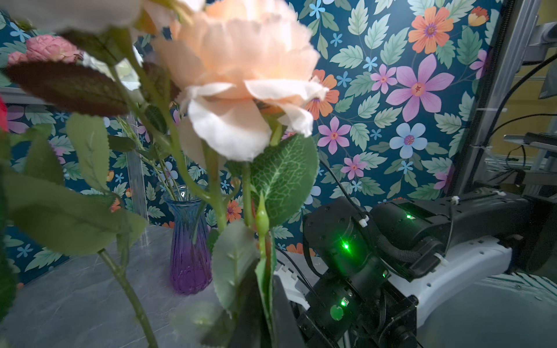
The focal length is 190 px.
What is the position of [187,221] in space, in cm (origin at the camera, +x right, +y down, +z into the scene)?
(-16.7, 8.9, 40.7)

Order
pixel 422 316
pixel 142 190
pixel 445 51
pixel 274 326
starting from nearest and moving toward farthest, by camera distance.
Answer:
pixel 274 326 → pixel 422 316 → pixel 445 51 → pixel 142 190

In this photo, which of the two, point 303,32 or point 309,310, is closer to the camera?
point 303,32

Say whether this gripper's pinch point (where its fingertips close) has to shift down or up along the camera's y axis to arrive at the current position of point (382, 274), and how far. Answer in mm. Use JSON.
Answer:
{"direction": "down", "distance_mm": 64}

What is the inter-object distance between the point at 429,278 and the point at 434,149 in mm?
365

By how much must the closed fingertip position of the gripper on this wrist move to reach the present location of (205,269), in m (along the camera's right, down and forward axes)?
(-0.146, 0.155, 0.365)

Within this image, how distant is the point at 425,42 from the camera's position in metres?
0.457

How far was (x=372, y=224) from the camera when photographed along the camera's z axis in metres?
0.220

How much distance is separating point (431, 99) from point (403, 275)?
1.507 feet

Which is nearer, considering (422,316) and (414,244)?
(414,244)

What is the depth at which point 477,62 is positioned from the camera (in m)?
0.447

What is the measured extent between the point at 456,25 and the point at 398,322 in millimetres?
588

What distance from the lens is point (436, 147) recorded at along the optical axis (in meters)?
0.510

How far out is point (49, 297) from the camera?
423mm

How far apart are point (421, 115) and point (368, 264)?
1.485 ft

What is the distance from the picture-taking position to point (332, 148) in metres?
0.571

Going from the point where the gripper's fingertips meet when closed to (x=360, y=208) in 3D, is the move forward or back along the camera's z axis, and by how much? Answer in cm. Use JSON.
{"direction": "forward", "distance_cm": 11.9}

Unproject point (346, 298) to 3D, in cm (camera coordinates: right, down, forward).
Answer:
(9.5, 13.7, 23.3)

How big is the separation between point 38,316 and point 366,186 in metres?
0.808

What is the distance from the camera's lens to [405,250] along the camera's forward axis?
222 millimetres

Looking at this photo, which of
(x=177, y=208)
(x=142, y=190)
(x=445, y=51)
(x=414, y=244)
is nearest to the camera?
(x=414, y=244)

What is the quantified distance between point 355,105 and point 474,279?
0.407 meters

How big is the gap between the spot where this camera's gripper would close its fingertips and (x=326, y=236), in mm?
140

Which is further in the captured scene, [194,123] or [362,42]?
[362,42]

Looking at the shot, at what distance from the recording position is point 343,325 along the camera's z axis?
228mm

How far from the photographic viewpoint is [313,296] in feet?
0.801

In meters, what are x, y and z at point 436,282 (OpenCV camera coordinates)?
(0.249, 0.146, 0.285)
